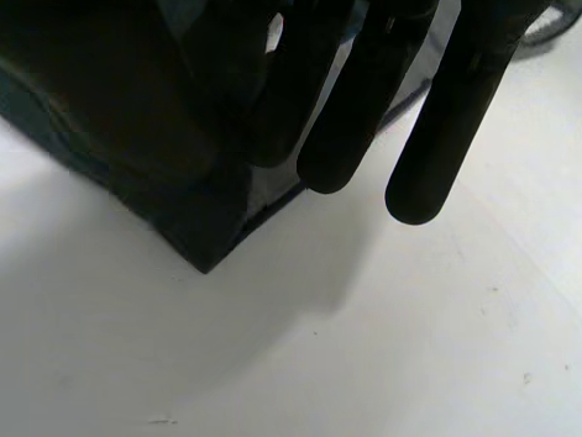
[request] The dark cloth near x=203, y=228 to point x=125, y=422, how far, in cm? It may not be in the frame, in which case answer "missing".
[reply] 5.8
[request] I'm checking: point x=5, y=210 further than 6 cm from the camera? Yes or no?
[reply] yes
[request] How much farther off is point x=413, y=332 than point x=176, y=311, in cm?
[reply] 3.5
